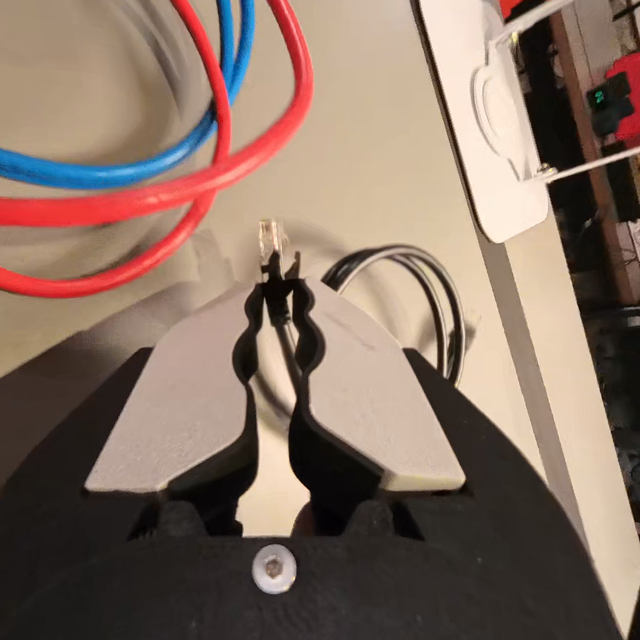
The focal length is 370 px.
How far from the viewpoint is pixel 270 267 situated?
0.122m

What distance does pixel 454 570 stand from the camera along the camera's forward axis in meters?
0.053

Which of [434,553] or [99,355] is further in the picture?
[99,355]

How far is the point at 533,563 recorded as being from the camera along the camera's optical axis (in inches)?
2.30

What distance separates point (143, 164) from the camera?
0.417ft

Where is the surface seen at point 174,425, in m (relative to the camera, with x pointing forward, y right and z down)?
(0.072, -0.030, 0.021)

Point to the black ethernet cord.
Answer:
[435, 298]

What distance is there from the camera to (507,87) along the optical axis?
15.31 inches

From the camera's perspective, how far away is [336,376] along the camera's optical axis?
0.087 meters

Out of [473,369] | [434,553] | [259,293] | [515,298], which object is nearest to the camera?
[434,553]

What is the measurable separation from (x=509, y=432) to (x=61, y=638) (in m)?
0.350

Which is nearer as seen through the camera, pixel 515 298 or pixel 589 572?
pixel 589 572

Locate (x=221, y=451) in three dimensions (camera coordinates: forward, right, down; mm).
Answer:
(68, -19, 24)

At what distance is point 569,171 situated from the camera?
37.6 centimetres

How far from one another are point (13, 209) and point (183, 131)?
0.111 metres

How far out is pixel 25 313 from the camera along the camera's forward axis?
0.117m

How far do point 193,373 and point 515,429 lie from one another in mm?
332

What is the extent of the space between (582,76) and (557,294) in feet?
4.111
